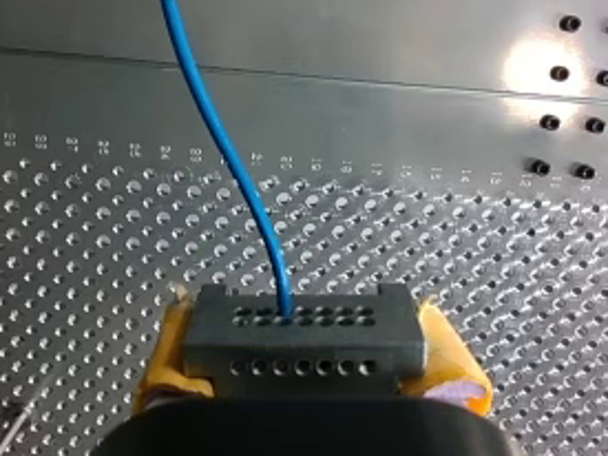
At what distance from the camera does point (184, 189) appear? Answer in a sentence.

Seen from the camera, point (184, 189) lies at a depth of 443 mm.

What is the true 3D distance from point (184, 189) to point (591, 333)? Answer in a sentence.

Point (184, 189) and point (591, 333) are 305 mm apart.

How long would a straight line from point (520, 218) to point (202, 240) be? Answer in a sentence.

Taking depth into account, point (520, 218) and point (202, 240) are 217 mm apart.

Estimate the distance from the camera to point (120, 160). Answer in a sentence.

Looking through the camera, point (120, 160) is about 436 mm away.

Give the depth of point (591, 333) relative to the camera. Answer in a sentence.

The distance from the camera to point (591, 333) comes out to 482 mm.

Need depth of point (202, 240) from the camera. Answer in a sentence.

In camera coordinates, point (202, 240) has a depth of 454 mm.

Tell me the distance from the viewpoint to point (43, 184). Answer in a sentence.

Point (43, 184) sits 439 mm from the camera.

